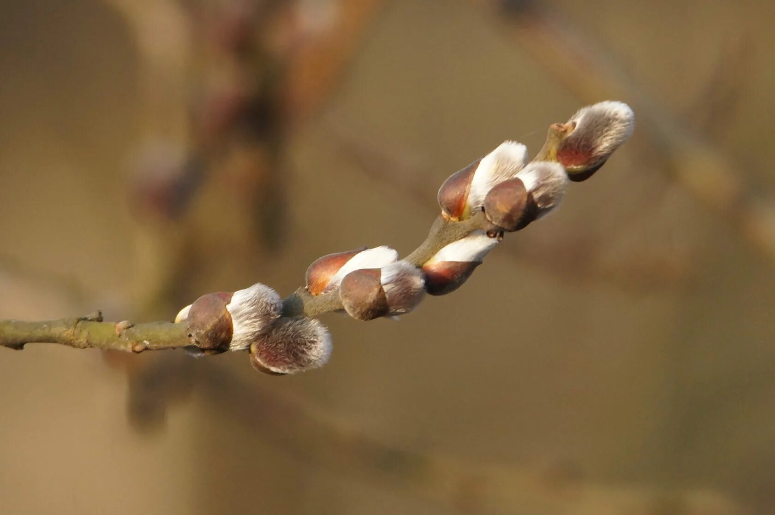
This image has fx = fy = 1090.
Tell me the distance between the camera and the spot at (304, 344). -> Roughly 123 mm.
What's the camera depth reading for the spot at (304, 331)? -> Roughly 124 mm.
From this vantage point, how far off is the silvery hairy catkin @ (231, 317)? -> Roughly 124 mm.
